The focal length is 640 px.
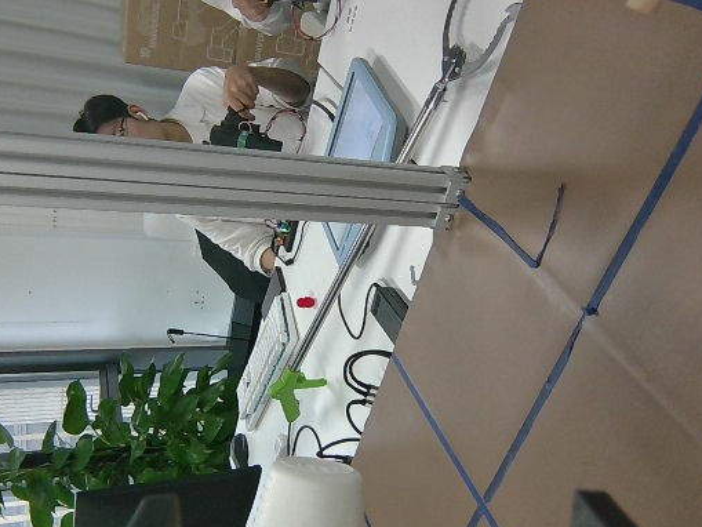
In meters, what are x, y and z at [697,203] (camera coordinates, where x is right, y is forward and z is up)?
(0.239, 0.455, 0.041)

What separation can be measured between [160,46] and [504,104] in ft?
8.263

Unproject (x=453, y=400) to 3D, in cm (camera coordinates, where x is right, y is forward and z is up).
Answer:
(11.3, 71.4, -15.2)

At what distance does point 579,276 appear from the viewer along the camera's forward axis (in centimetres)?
55.0

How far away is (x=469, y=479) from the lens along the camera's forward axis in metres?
0.683

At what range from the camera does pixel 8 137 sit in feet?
1.652

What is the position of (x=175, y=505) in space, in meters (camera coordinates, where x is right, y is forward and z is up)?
(-0.041, 0.147, -0.057)

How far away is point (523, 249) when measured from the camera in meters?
0.615

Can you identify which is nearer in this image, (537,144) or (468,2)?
(537,144)

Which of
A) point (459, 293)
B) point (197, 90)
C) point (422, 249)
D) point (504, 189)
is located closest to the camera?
point (504, 189)

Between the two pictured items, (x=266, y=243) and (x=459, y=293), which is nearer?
(x=459, y=293)

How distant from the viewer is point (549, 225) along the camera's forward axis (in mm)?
584

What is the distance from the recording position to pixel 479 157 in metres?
0.678

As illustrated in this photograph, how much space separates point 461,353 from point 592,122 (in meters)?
0.279

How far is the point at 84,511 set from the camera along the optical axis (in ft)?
3.362

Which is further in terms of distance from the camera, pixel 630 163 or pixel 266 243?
pixel 266 243

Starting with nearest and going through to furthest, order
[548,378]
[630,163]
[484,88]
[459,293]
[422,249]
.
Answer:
[630,163] → [548,378] → [459,293] → [484,88] → [422,249]

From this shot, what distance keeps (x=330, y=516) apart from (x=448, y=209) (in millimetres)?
411

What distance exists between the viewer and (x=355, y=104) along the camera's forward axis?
1.060m

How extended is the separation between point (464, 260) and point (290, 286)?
758mm

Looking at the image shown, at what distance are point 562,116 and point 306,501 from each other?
0.400 m

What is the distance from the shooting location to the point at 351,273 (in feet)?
3.720

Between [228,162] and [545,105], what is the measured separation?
0.292 meters
